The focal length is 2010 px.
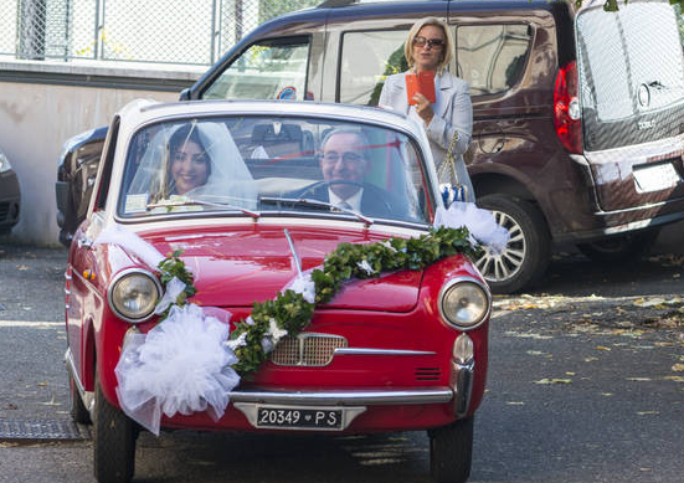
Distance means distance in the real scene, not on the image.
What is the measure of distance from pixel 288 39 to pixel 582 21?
2.78m

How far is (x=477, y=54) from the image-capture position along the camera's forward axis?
16.5 metres

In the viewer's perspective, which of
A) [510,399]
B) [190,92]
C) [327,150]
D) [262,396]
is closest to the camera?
[262,396]

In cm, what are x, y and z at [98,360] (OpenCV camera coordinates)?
(-94, 46, 776)

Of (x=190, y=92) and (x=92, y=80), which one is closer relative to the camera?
(x=190, y=92)

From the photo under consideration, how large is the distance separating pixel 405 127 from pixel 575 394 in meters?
2.48

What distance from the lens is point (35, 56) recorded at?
2329 centimetres

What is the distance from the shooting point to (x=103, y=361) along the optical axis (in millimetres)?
7664

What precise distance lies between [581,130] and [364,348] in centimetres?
870

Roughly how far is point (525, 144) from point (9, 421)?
24.0 feet

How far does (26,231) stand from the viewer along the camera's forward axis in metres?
22.8

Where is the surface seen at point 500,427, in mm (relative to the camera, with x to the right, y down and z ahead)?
(798, 935, 10086)

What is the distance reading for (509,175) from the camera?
649 inches

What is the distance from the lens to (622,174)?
16374 mm

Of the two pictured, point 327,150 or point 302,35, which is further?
point 302,35

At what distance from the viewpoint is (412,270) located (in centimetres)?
810

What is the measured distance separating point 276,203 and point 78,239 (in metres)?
1.09

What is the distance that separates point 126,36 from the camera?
2308 centimetres

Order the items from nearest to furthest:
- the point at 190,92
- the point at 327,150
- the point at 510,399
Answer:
the point at 327,150
the point at 510,399
the point at 190,92

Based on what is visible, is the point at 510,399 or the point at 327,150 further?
the point at 510,399

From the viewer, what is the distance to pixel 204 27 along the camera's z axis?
2297cm

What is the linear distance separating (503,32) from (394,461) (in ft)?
25.9

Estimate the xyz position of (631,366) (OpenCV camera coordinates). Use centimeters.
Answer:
(181, 78, 1255)
